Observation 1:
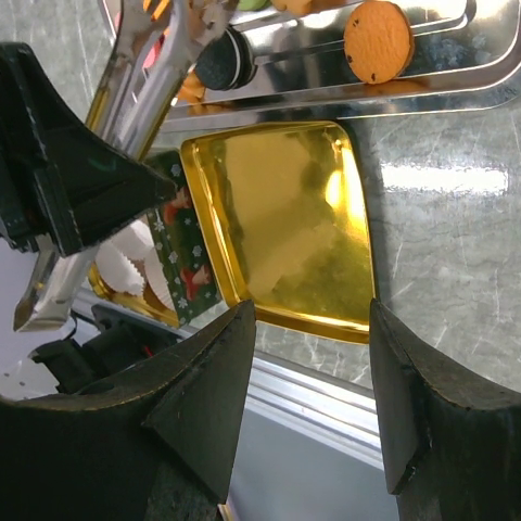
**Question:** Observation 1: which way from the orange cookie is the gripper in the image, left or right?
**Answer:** left

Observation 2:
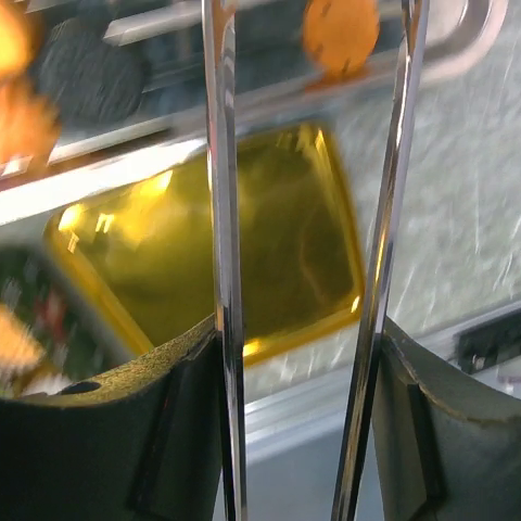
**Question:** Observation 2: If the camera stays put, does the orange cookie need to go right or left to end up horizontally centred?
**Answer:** left

